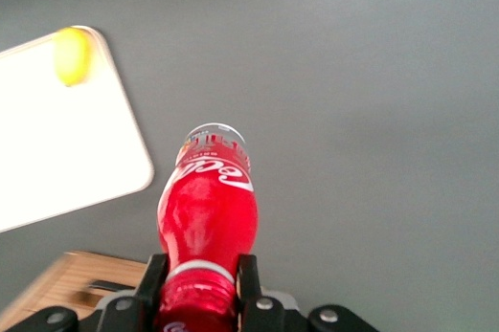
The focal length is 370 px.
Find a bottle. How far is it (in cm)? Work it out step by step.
Position in the image: (205, 216)
Endpoints: (161, 244), (252, 246)
Size in the image = √((252 − 161)² + (246 − 244)²) = 91 px
True size ≈ 4.4 cm
Distance = focal length × true size / size in the image = 370 × 4.4 / 91 = 17.9 cm
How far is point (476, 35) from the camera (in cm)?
52.0
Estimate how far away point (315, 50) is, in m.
0.534
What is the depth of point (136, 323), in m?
0.105
